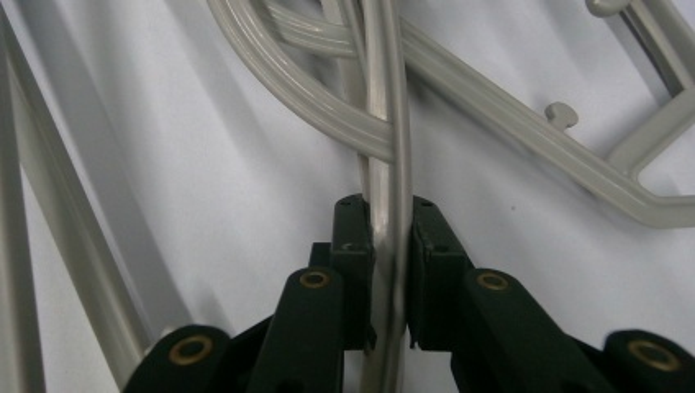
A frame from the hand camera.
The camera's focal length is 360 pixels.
How far does pixel (x=436, y=287) lie from the point of view of this shot? Round it. Say it as you would aloud. Three inches
Tell me if pixel (x=494, y=100) is nearer to the camera than 2 inches. No
Compute the depth of pixel (x=495, y=67) in camera coordinates. Round it. Say it as you would aloud. Five inches
Tell me which of pixel (x=328, y=180) and pixel (x=625, y=110) is more distant from the lens. Pixel (x=625, y=110)
Determine whether pixel (x=674, y=112) is positioned at a distance of less than 9 inches from the camera. Yes
Checking: how far is pixel (x=440, y=31) from my camera right now? Round it. Say it as you would aloud. Five inches
distance from pixel (x=495, y=67) to pixel (x=625, y=110)? Round it. Say it as you would aloud. Two inches
